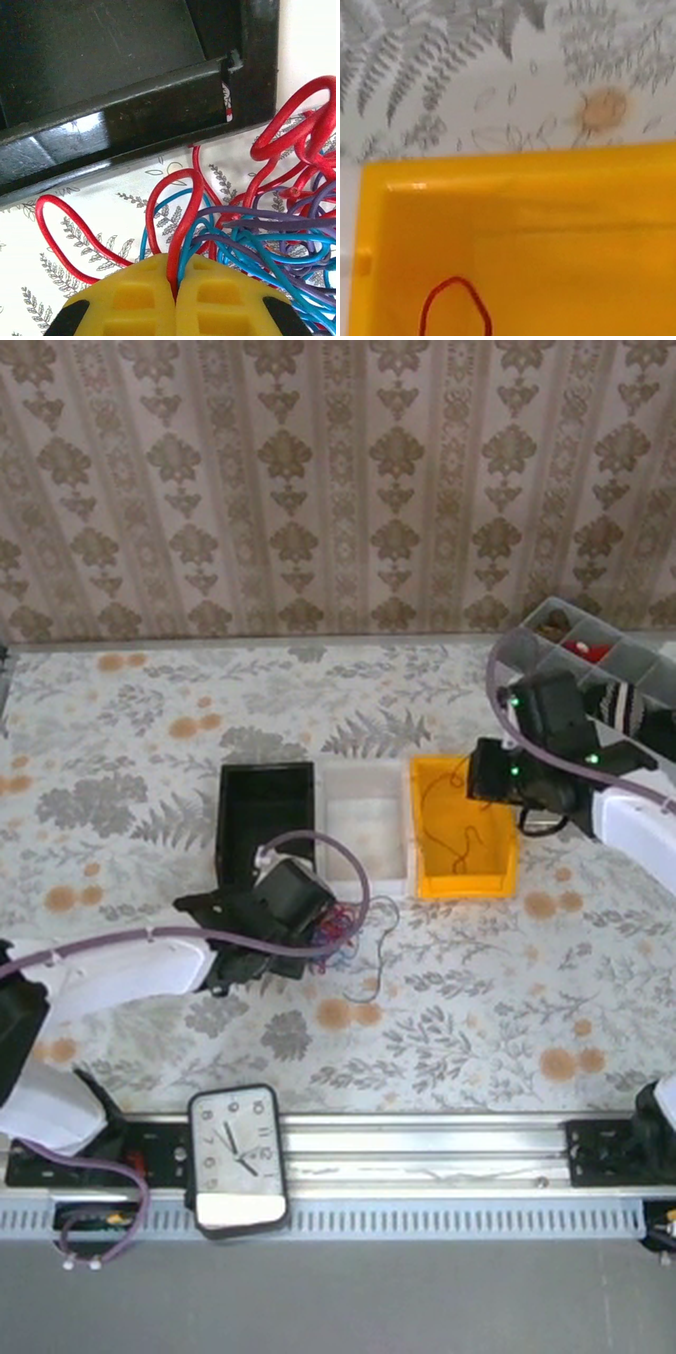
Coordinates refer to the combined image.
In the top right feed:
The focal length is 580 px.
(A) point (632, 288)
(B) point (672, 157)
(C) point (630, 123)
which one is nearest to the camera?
(B) point (672, 157)

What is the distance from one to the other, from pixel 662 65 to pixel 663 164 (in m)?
0.10

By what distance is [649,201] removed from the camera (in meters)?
0.18

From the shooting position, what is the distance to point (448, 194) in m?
0.18

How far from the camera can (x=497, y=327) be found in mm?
237

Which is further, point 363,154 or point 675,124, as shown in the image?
point 363,154

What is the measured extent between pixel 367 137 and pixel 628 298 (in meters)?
0.15

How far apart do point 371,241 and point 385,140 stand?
0.375 feet

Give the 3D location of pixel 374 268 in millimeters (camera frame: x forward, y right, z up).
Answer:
(177, -42, -31)

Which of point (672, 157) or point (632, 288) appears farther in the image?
point (632, 288)

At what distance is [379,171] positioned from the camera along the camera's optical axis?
18.7 cm

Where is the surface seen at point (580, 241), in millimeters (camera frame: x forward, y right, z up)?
(236, 29, -30)

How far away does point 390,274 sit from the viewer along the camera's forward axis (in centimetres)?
18.3

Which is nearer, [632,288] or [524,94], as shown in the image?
[632,288]

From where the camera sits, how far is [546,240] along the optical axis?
241 mm

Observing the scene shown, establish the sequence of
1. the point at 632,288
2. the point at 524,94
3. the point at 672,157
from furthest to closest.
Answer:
the point at 524,94 > the point at 632,288 > the point at 672,157

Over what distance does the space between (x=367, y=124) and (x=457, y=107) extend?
0.05 meters

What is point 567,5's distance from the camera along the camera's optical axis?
27.5 cm

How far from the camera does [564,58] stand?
0.27 m

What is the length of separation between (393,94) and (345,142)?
35 millimetres

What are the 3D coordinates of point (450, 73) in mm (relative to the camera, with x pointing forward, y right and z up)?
(285, -28, 45)

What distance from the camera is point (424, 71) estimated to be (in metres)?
0.29
